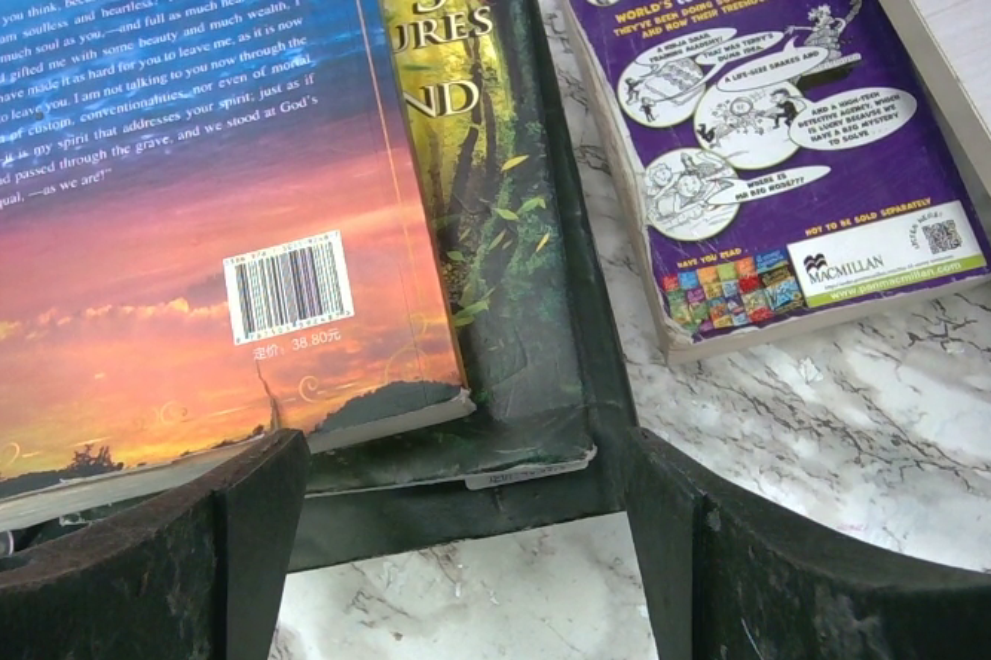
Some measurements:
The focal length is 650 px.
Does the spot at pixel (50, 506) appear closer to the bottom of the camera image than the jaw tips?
Yes.
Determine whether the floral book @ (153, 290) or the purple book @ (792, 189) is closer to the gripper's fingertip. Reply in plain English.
It would be the floral book.
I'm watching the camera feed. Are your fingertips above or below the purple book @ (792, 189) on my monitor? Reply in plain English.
The fingertips appear below the purple book @ (792, 189) in the picture.
